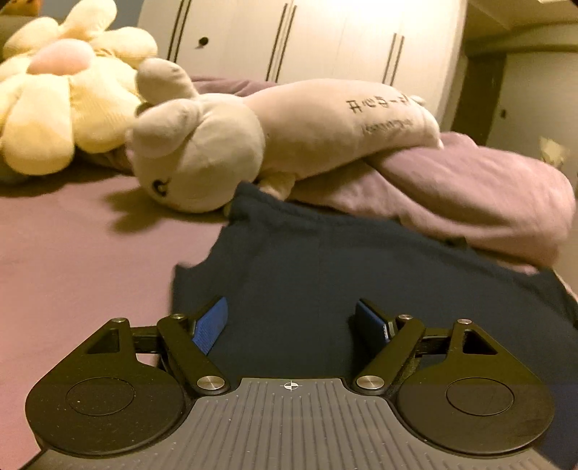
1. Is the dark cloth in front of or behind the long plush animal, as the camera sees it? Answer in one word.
Front
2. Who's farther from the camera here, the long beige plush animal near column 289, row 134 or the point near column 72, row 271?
the long beige plush animal
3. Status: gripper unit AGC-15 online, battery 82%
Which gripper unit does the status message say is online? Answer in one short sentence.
The gripper unit online is AGC-15.
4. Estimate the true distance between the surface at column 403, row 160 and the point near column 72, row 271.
around 0.507 m
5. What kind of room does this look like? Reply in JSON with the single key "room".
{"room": "bedroom"}
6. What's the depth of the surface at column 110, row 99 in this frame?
around 0.347 m
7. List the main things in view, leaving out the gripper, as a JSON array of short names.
["dark cloth", "long beige plush animal", "pale yellow plush", "pink bedding", "white cabinet doors"]
